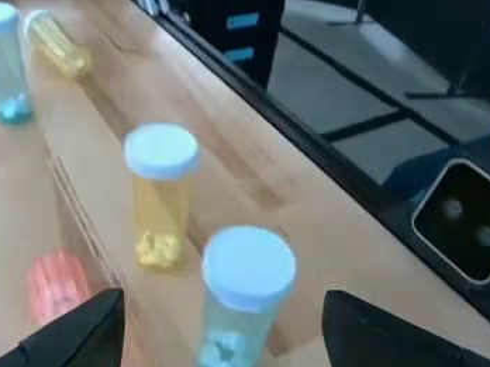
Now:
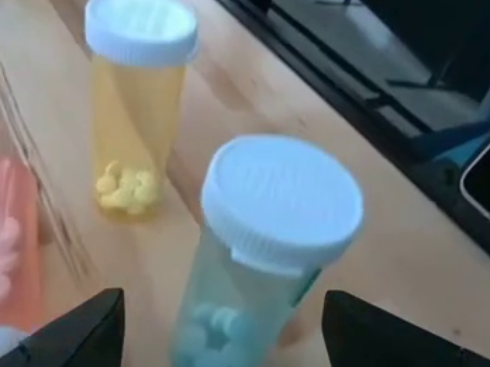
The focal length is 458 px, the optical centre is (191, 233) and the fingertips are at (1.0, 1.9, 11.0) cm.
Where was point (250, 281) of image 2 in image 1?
[237, 316]
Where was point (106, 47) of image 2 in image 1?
[140, 169]
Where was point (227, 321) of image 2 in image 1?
[232, 341]
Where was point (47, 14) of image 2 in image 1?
[88, 110]
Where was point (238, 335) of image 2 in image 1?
[240, 351]
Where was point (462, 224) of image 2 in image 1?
[418, 254]
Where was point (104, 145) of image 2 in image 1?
[141, 218]
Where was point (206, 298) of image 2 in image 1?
[215, 327]
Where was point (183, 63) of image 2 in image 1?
[189, 175]
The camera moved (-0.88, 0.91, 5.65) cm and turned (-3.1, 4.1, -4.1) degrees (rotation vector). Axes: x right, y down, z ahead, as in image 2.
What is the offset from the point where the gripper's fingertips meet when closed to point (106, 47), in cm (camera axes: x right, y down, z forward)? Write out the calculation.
Match in image 1: (140, 169)
Lens distortion: small
Corrected for the turn = (140, 169) rotated by (3.1, -4.1, 4.1) degrees = (112, 138)
Disparity in y = 138 - 47 = 91 px
Pixels from centre = 138 - 233 = -95 px
Depth = (focal length · move down - pixels from centre · move ahead) / disparity = (458 · 0.91 - (-95) · 5.65) / 91 = (416.78 - (-536.75)) / 91 = 953.53 / 91 = 10.5 cm
Right of the camera = (x - centre x) · depth / focal length = (106 - 191) · 10.5 / 458 = -1.9 cm
Down from the camera = (y - centre y) · depth / focal length = (47 - 233) · 10.5 / 458 = -4.3 cm
From the fingertips = (right, down, depth) - fingertips = (-1.9, -4.3, 10.5) - (1.0, 1.9, 11.0) = (-2.9, -6.2, -0.5) cm
If I closed now, would that point be between the fingertips? no
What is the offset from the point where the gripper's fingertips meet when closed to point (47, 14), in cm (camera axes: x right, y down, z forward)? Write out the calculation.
Match in image 1: (88, 110)
Lens distortion: small
Corrected for the turn = (88, 110) rotated by (3.1, -4.1, 4.1) degrees = (61, 72)
Disparity in y = 72 - 14 = 58 px
Pixels from centre = 72 - 233 = -161 px
Depth = (focal length · move down - pixels from centre · move ahead) / disparity = (458 · 0.91 - (-161) · 5.65) / 58 = (416.78 - (-909.65)) / 58 = 1326.43 / 58 = 22.9 cm
Right of the camera = (x - centre x) · depth / focal length = (47 - 191) · 22.9 / 458 = -7.2 cm
Down from the camera = (y - centre y) · depth / focal length = (14 - 233) · 22.9 / 458 = -10.9 cm
From the fingertips = (right, down, depth) - fingertips = (-7.2, -10.9, 22.9) - (1.0, 1.9, 11.0) = (-8.2, -12.8, 11.9) cm
If I closed now, would that point be between the fingertips? no
